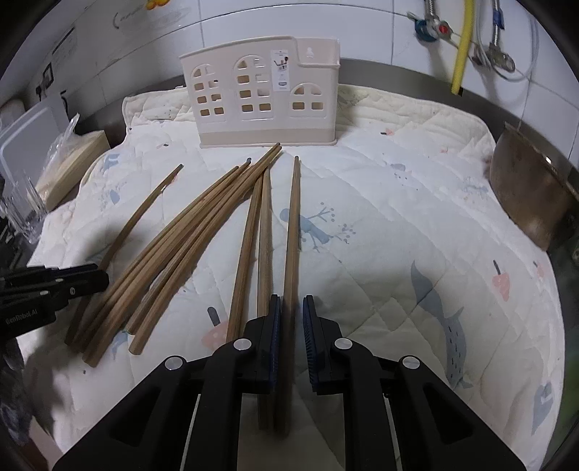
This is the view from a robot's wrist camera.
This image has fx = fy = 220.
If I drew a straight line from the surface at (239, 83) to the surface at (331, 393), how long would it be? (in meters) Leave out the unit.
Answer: 0.285
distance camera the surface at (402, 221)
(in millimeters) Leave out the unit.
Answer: 167
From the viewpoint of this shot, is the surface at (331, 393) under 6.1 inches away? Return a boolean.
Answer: true
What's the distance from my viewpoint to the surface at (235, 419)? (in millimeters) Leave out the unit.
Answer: 46
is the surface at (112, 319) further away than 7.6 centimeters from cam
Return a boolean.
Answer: true
